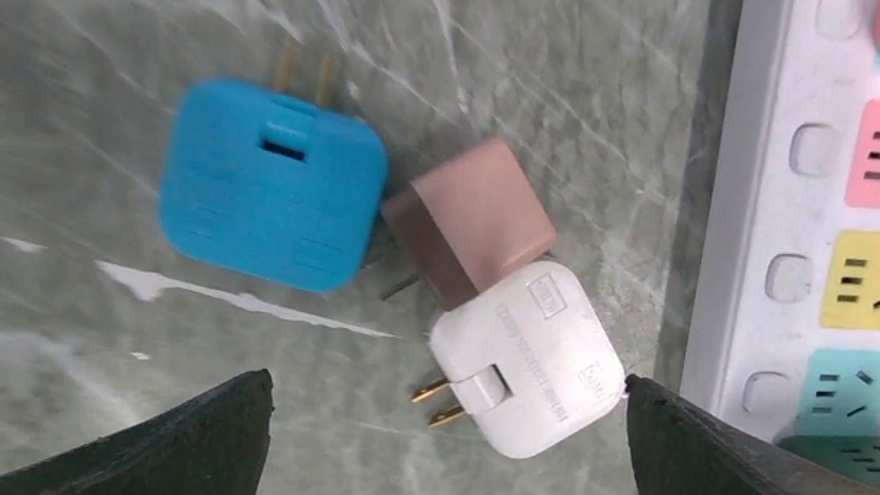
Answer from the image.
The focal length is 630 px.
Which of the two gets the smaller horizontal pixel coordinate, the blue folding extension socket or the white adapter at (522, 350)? The blue folding extension socket.
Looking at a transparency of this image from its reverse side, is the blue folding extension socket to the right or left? Right.
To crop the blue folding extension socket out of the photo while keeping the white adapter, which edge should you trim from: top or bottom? Top.
